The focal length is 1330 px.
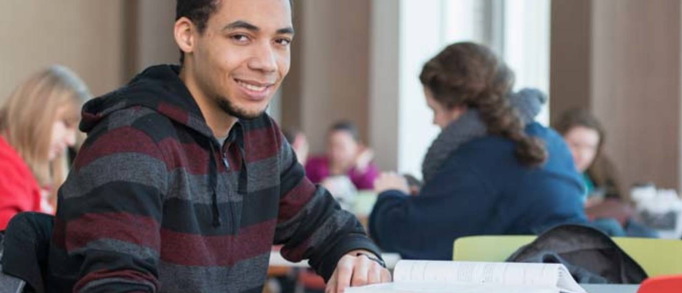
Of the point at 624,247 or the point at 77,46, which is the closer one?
the point at 624,247

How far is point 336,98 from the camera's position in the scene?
8.76m

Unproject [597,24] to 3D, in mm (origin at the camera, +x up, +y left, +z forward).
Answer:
(540, -1139, 5892)

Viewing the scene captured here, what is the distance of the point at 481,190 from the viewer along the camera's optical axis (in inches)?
132

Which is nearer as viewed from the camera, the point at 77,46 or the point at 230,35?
the point at 230,35

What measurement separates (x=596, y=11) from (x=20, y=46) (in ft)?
20.2

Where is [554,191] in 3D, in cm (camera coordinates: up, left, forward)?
(-11, -54, 337)

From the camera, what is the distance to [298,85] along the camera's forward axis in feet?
29.2

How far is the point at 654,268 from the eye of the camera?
2.56 metres

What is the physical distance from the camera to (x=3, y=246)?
1784mm

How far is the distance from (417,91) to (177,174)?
6.55 m

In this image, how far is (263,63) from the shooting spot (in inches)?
75.4

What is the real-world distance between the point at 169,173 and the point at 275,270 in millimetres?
4298

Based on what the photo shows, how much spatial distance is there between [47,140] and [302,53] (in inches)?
208

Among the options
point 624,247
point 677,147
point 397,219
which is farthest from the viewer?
point 677,147

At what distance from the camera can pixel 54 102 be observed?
360cm

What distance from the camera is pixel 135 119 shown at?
72.0 inches

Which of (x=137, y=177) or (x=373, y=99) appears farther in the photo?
(x=373, y=99)

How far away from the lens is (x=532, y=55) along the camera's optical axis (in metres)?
7.44

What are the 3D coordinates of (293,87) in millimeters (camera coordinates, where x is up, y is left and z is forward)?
(397, 317, 8983)

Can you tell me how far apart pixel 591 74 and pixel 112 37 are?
6.15 m

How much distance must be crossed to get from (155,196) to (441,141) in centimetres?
177

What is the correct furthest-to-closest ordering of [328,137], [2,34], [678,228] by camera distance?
[2,34] → [328,137] → [678,228]
